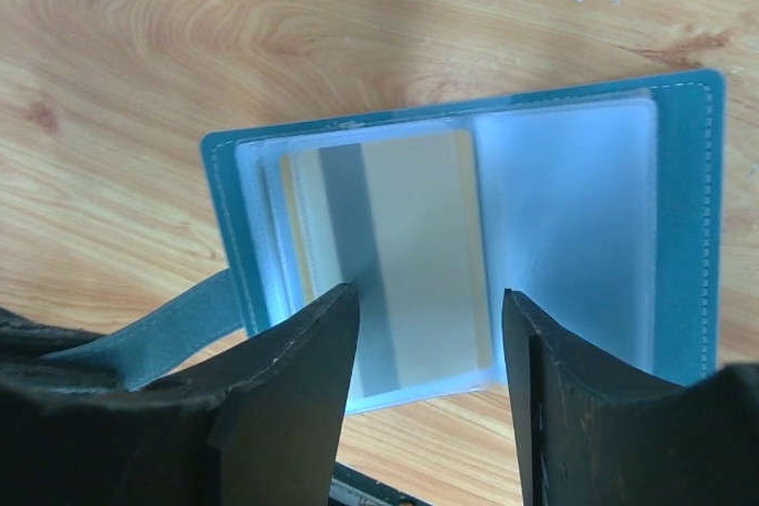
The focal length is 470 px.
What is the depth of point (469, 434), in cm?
19.4
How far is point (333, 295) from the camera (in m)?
0.131
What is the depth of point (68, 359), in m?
0.108
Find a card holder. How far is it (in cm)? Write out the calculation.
Pixel: (446, 203)
Edge pixels: (237, 285), (715, 224)
Size in pixels = sqrt((715 - 237)^2 + (285 - 224)^2) = 482 px
True size: about 14.8 cm
Depth = focal length * true size / size in pixels = 470 * 14.8 / 482 = 14.4 cm
